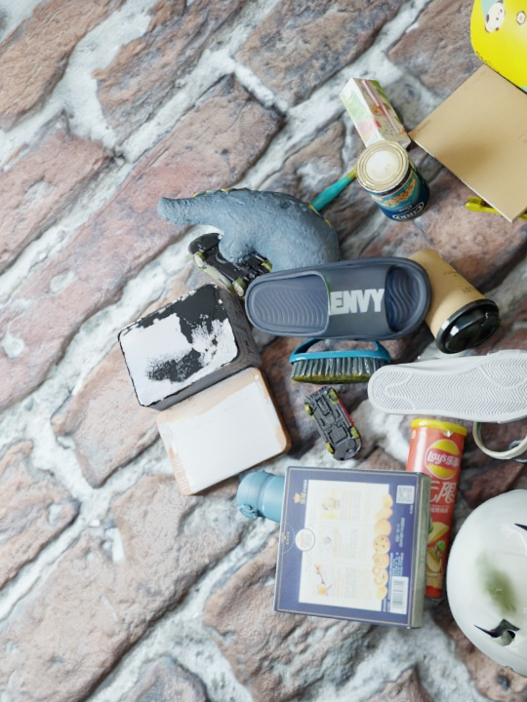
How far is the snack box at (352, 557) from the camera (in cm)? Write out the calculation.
Opposite edges: (354, 468), (354, 621)
Physical size across the line of sight ≈ 18.5 cm
Size in the image = 621 - 468 = 153 px
Focal length ≈ 900 px
Distance = focal length · physical size / size in the image = 900 · 18.5 / 153 = 108.8 cm
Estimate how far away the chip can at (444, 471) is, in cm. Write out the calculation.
Opposite edges: (448, 421), (426, 596)
Physical size across the line of sight ≈ 22.1 cm
Size in the image = √((448 - 426)² + (596 - 421)²) = 176 px
Distance = focal length · physical size / size in the image = 900 · 22.1 / 176 = 113.0 cm
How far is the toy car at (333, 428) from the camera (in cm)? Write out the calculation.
Opposite edges: (316, 390), (352, 458)
Physical size across the line of sight ≈ 10.3 cm
Size in the image = √((352 - 316)² + (458 - 390)²) = 77 px
Distance = focal length · physical size / size in the image = 900 · 10.3 / 77 = 120.4 cm
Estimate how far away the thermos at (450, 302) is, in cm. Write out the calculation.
Opposite edges: (428, 248), (474, 348)
Physical size across the line of sight ≈ 14.3 cm
Size in the image = √((474 - 428)² + (348 - 248)²) = 110 px
Distance = focal length · physical size / size in the image = 900 · 14.3 / 110 = 117.0 cm
